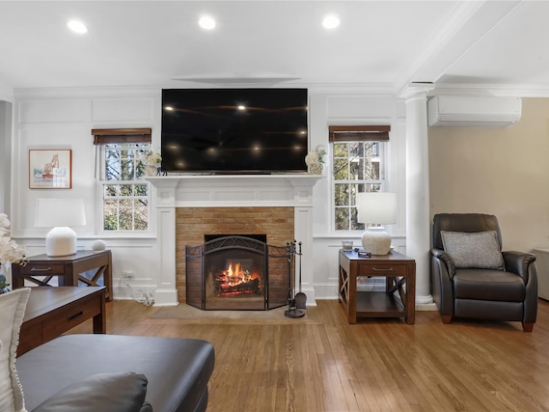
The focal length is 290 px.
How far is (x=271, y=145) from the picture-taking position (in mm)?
3396

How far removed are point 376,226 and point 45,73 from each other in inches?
163

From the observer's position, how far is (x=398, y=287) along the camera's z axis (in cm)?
308

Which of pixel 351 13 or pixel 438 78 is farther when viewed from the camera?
pixel 438 78

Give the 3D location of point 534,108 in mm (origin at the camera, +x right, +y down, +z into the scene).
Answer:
(3208, -1203, 3498)

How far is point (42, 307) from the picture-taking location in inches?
67.6

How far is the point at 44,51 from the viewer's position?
288 cm

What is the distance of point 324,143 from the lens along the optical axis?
3.54 meters

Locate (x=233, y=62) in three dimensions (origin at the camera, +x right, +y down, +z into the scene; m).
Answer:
(-0.41, -1.47, 3.04)

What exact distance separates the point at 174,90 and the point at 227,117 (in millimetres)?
690

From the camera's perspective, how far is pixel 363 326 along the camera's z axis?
274 centimetres

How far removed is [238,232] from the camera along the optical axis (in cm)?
341

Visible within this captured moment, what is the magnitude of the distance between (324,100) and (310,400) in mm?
3047

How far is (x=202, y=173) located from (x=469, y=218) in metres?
3.09

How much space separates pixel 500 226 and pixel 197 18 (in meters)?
3.97

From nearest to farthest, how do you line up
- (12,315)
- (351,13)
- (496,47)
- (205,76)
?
(12,315) < (351,13) < (496,47) < (205,76)

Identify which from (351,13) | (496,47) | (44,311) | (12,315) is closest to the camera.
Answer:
(12,315)

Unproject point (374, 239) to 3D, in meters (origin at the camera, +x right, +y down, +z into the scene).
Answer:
(1.02, 0.34, 2.96)

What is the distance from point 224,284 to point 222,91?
2214 mm

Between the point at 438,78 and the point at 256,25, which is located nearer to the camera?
the point at 256,25

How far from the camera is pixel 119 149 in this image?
3.82 meters

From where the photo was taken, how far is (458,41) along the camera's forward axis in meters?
2.33

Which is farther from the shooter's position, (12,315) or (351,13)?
(351,13)
